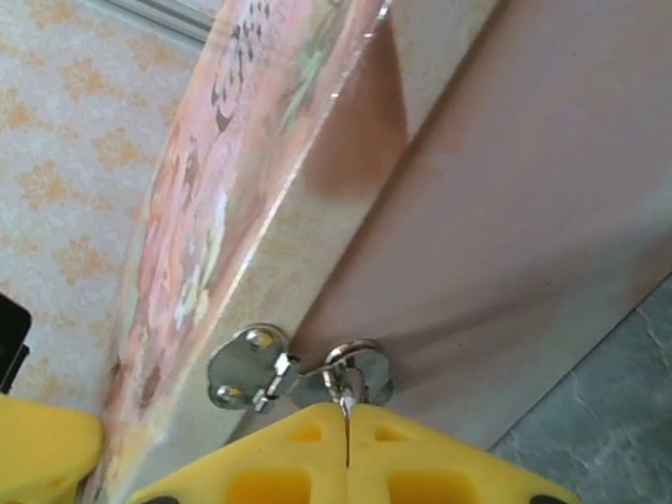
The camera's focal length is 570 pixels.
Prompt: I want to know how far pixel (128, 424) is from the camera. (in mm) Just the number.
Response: 150

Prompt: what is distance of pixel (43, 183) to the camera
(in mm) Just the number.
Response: 662

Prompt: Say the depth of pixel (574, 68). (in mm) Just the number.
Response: 80

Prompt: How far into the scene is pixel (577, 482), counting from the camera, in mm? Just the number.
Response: 127

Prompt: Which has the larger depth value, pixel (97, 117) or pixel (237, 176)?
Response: pixel (97, 117)

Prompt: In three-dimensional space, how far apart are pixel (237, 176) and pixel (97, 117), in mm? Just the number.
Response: 657

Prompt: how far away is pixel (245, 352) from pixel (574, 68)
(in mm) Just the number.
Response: 71

